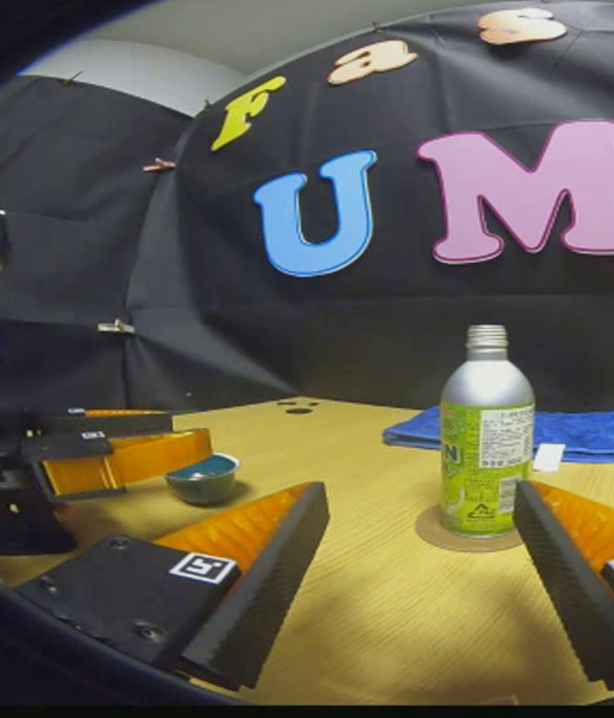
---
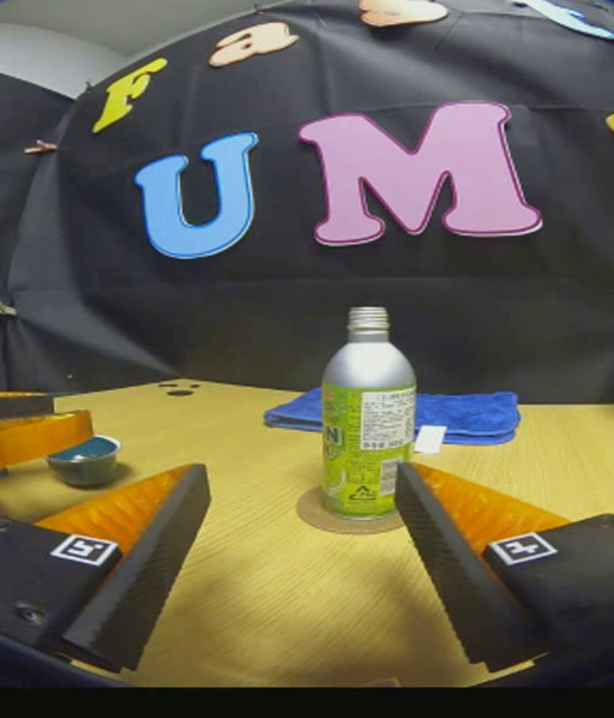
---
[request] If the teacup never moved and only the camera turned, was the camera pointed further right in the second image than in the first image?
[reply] Yes
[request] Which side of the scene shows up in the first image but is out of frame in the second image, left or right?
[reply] Left
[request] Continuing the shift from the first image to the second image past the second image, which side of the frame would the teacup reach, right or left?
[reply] Left
